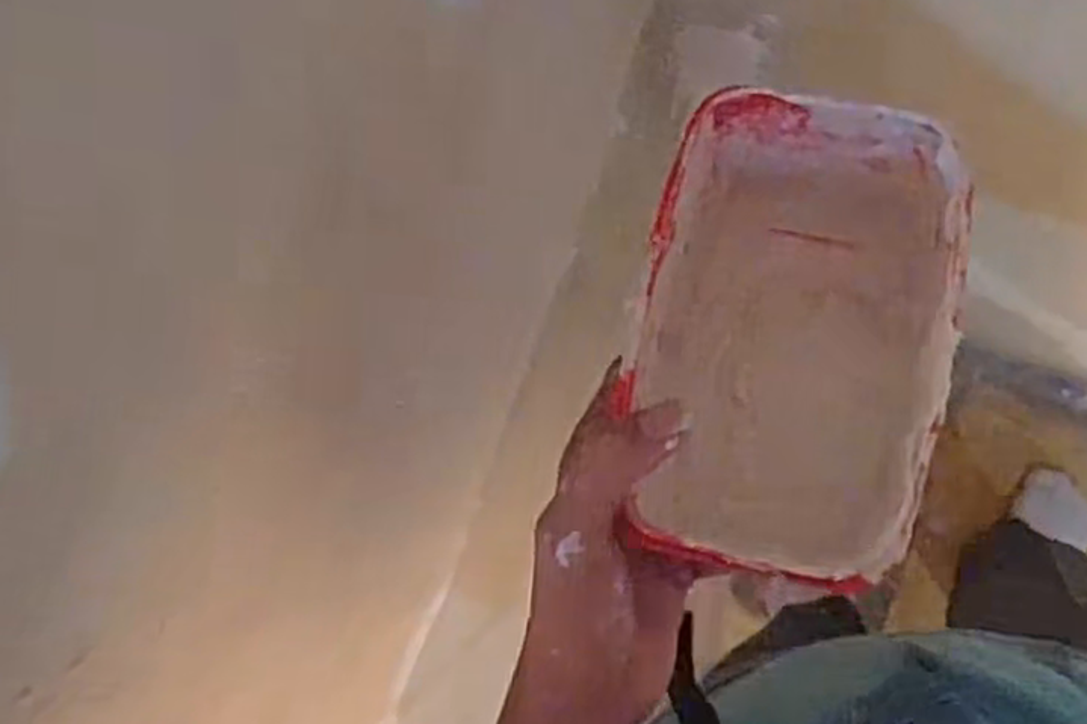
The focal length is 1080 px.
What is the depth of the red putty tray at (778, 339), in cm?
38.5
